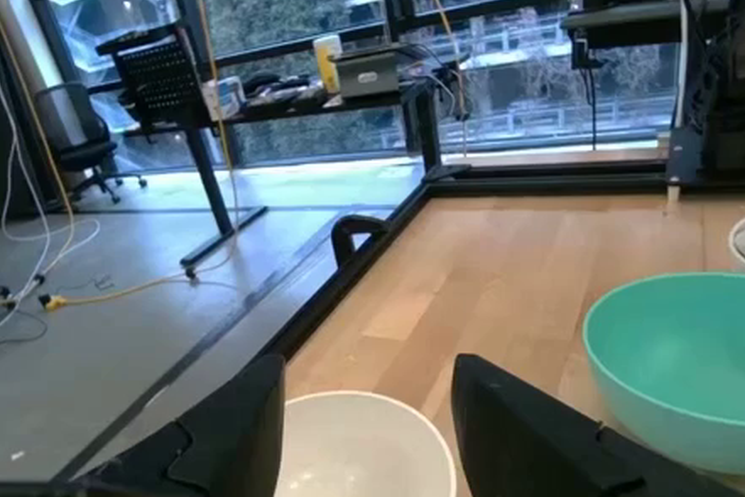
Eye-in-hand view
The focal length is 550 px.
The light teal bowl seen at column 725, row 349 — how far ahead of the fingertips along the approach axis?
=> roughly 233 millimetres
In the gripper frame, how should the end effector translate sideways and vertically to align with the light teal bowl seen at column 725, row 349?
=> right by 261 millimetres, down by 110 millimetres
